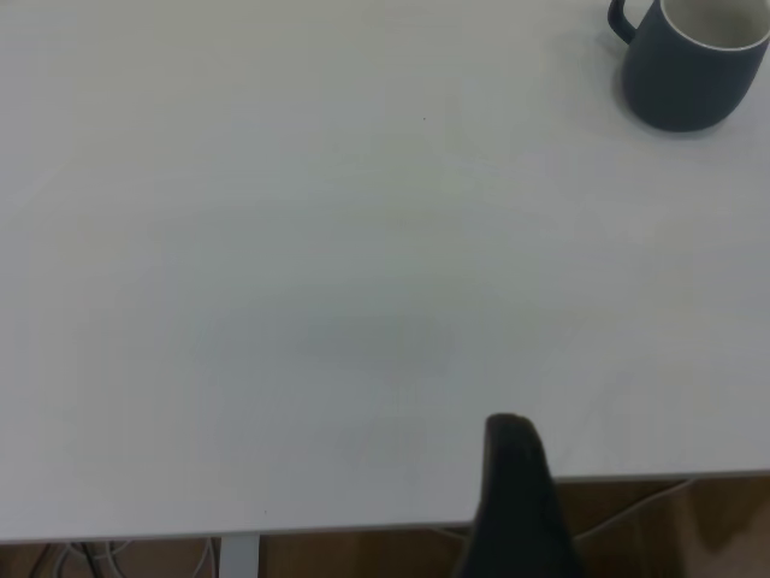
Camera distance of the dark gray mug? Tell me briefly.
Roughly 505 millimetres.
